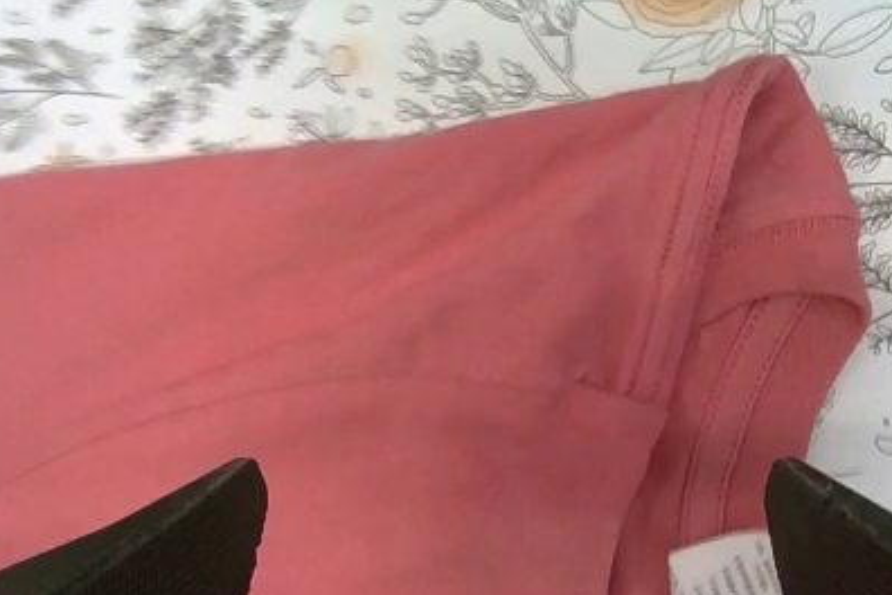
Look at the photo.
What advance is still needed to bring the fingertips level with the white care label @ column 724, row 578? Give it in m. Around 0.026 metres
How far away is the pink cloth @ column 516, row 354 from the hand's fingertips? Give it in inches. Around 3.7 inches
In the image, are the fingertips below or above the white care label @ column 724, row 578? Above
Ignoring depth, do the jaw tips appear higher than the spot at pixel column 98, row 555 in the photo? Yes
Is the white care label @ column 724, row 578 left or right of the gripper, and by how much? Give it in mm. Right by 55 millimetres
